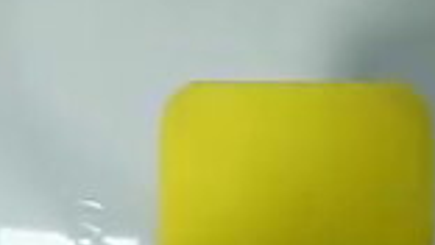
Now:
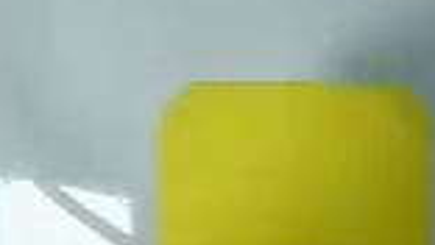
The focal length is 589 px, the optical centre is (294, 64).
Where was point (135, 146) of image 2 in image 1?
out of view
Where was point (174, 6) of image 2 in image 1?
hidden
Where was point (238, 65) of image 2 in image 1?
hidden
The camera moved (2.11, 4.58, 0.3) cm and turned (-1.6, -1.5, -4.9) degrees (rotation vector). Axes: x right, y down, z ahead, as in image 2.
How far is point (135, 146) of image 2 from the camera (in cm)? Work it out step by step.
Match in image 1: out of view, so can't triangulate
Depth by eye ≈ 20.3 cm
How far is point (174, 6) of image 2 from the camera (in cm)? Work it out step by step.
Match in image 1: hidden, so can't triangulate
Depth by eye ≈ 20.8 cm
